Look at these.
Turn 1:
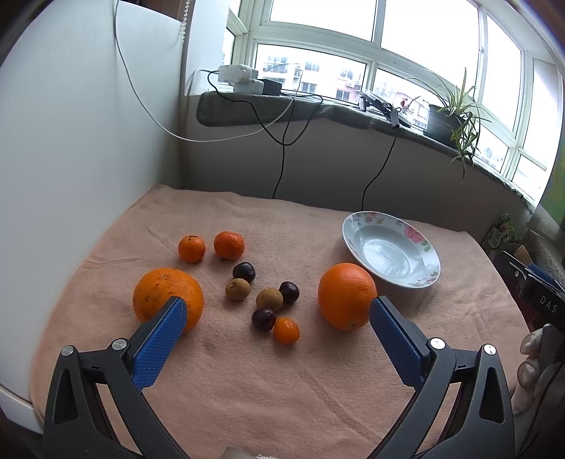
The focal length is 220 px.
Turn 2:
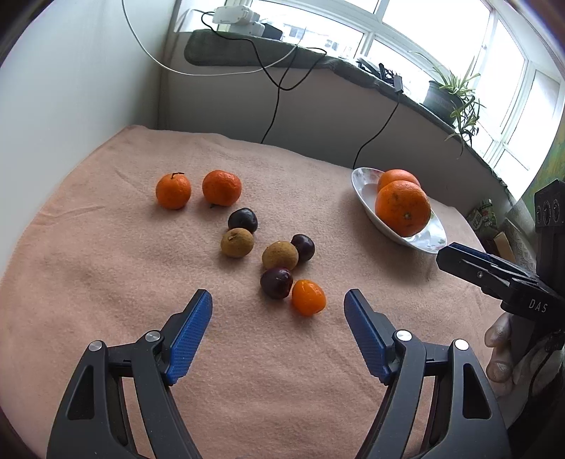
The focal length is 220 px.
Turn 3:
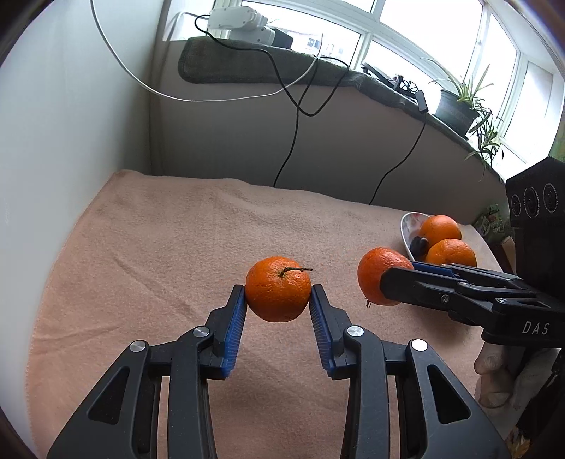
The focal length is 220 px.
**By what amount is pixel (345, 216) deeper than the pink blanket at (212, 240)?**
3 in

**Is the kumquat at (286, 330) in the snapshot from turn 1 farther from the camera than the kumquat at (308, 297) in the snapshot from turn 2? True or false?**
true

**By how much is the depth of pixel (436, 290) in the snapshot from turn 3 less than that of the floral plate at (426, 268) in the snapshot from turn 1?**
8 in

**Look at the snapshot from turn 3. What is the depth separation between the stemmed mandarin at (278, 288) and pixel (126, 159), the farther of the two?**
6 in

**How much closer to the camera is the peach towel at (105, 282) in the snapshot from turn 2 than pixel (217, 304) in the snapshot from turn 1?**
4 in

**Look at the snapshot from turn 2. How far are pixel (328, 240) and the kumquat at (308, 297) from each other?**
4 in

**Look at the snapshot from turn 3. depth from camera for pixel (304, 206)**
11 in

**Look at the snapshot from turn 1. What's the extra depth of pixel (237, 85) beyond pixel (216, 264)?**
7 in

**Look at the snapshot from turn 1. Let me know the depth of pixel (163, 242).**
11 in

